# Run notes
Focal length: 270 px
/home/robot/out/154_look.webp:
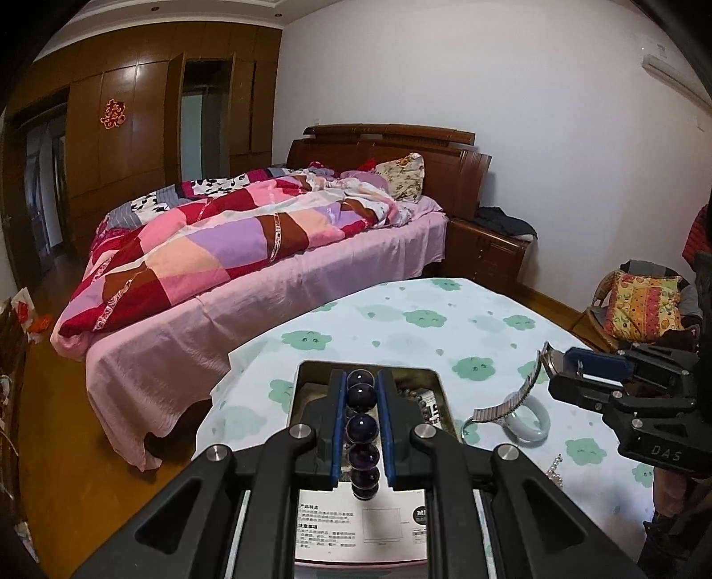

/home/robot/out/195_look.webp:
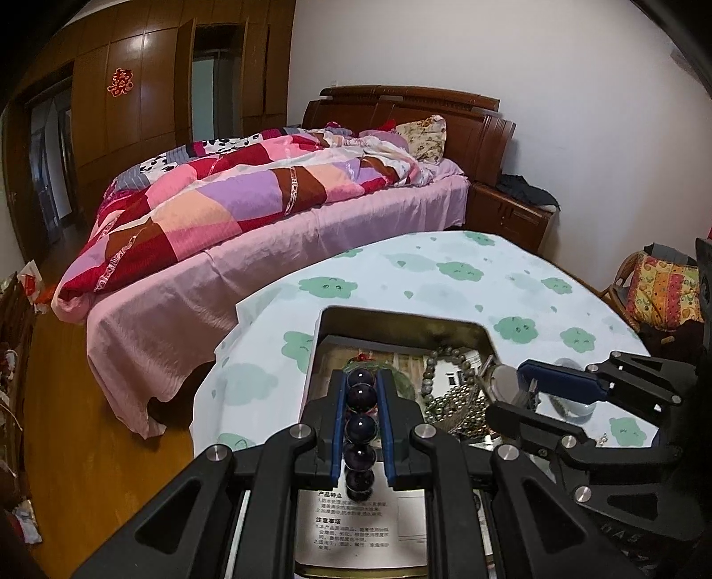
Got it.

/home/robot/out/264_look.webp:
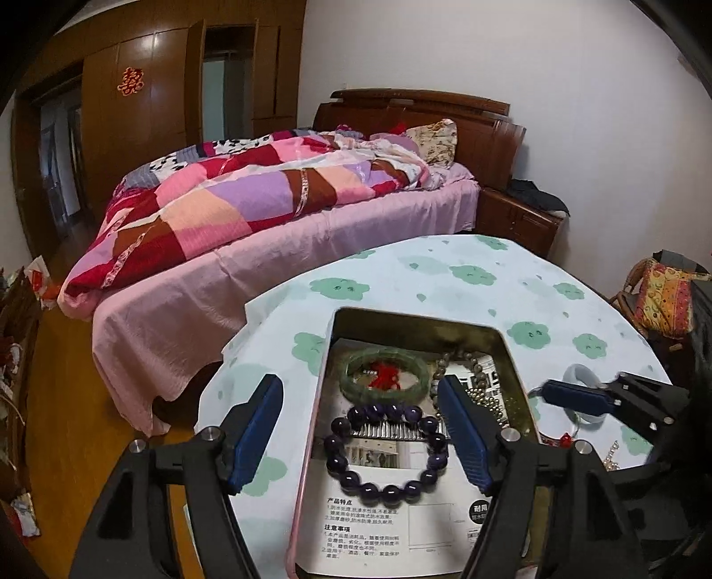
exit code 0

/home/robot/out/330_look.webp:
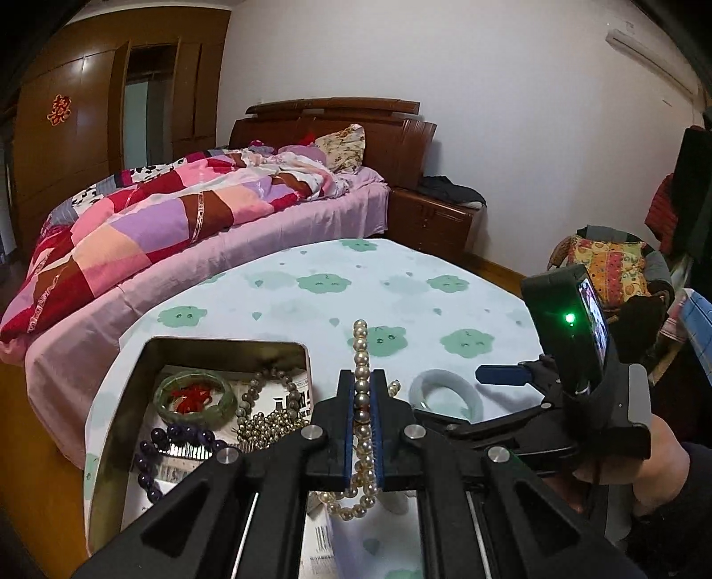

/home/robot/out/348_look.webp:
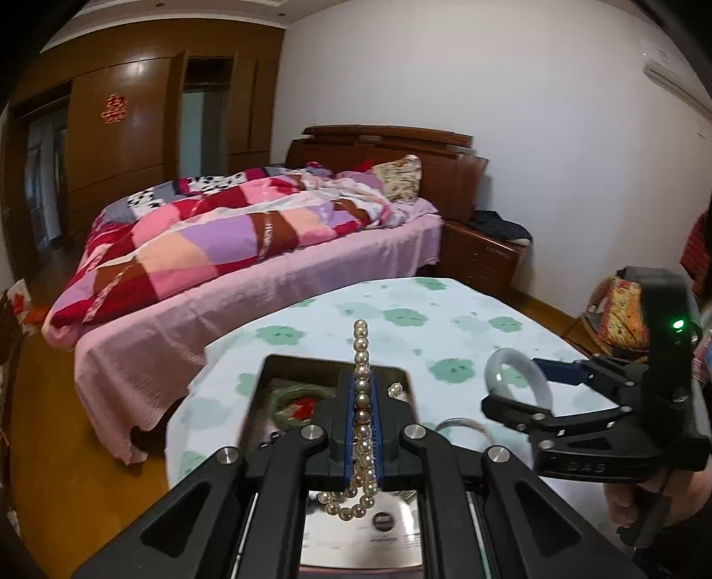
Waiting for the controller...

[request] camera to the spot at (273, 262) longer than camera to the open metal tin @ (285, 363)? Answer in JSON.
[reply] {"estimate": true}
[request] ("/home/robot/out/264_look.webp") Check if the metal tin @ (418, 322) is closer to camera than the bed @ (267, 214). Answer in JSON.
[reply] {"estimate": true}
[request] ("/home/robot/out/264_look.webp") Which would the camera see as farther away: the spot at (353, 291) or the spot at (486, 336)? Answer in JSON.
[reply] {"estimate": "spot at (353, 291)"}
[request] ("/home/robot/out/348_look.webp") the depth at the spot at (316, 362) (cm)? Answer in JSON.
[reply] {"estimate_cm": 26.7}
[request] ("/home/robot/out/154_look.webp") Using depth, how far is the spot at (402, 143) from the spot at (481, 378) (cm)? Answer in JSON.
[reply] {"estimate_cm": 195.4}
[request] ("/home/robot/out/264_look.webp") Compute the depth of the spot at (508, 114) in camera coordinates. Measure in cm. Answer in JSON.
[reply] {"estimate_cm": 130.0}
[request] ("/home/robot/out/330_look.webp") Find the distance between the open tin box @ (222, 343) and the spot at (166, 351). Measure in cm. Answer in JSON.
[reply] {"estimate_cm": 6.1}
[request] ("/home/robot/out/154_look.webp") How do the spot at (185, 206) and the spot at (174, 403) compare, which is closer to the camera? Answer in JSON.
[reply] {"estimate": "spot at (174, 403)"}
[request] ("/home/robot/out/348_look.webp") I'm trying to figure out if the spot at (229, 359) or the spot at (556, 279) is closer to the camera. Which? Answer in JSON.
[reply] {"estimate": "spot at (229, 359)"}
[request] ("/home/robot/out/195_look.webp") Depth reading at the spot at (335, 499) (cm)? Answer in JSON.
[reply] {"estimate_cm": 14.0}
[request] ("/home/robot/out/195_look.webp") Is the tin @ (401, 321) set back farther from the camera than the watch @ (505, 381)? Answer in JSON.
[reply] {"estimate": true}
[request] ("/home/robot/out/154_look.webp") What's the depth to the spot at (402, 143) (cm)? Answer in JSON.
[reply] {"estimate_cm": 176.5}
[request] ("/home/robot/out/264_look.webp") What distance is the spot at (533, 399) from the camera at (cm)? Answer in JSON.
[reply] {"estimate_cm": 21.0}
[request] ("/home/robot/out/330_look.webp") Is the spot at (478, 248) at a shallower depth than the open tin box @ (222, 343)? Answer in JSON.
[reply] {"estimate": false}
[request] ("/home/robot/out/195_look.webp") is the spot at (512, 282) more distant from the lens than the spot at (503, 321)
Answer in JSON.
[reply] {"estimate": true}
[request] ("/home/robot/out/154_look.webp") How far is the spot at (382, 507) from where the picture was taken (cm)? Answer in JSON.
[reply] {"estimate_cm": 18.5}
